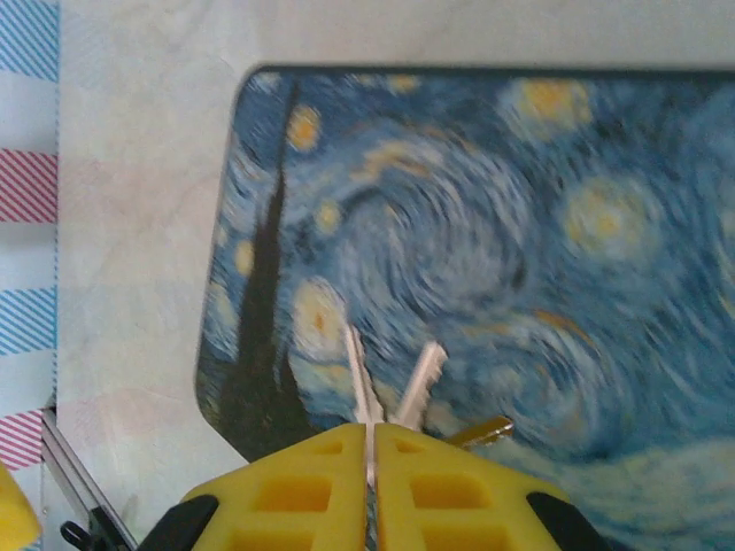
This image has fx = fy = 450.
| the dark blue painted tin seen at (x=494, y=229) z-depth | 0.092 meters. |
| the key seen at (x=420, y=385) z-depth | 0.105 meters. |
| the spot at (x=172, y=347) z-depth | 0.355 meters. |
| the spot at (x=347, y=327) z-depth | 0.120 meters. |
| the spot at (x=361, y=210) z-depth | 0.116 meters. |
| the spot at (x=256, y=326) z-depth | 0.147 meters. |
